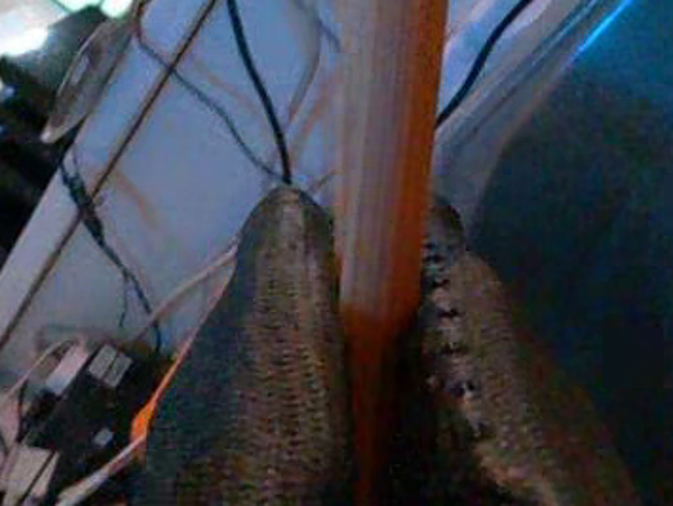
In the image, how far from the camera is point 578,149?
432mm

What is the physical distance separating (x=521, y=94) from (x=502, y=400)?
417mm

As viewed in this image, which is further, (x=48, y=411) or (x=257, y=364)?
(x=48, y=411)

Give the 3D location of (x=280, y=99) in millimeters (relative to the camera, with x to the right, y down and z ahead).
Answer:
(-44, -117, 570)

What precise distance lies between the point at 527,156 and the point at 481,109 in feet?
0.232

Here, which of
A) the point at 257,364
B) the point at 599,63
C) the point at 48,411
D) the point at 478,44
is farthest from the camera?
the point at 48,411

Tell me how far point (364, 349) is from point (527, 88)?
0.403 metres

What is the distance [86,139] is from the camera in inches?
26.61

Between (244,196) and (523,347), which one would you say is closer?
(523,347)

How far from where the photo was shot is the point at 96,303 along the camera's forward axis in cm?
86.6

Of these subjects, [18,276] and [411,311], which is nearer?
[411,311]

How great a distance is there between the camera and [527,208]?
436 millimetres

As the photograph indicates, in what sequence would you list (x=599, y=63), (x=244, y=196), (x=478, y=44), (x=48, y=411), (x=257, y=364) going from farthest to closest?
(x=48, y=411) > (x=244, y=196) > (x=478, y=44) > (x=599, y=63) > (x=257, y=364)

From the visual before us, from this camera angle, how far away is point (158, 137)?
0.643 m

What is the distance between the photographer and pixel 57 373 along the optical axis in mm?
832

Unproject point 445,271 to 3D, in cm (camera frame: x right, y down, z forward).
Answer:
(1.0, 0.2, 7.5)

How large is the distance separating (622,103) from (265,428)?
1.327 ft

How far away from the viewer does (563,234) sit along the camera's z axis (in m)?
0.436

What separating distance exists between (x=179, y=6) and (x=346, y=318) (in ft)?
1.728

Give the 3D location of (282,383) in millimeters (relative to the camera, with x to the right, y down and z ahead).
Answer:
(-5, 10, 63)

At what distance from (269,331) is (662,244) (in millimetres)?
422

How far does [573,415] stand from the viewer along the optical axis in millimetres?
65

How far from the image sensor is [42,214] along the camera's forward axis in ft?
2.587
